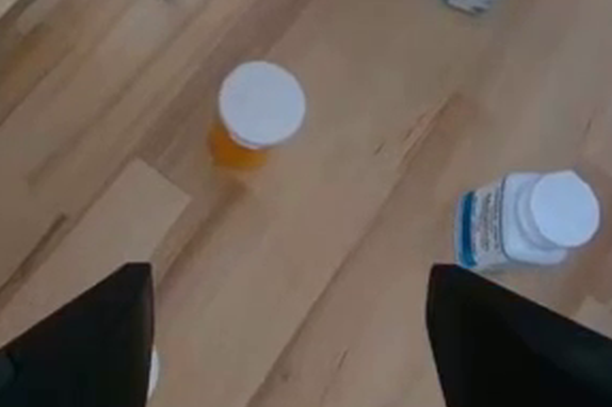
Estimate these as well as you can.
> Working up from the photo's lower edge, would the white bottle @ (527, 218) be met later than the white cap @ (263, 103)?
No
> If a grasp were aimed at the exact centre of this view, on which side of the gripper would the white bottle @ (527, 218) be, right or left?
Right
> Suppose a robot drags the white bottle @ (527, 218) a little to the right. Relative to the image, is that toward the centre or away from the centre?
Away from the centre
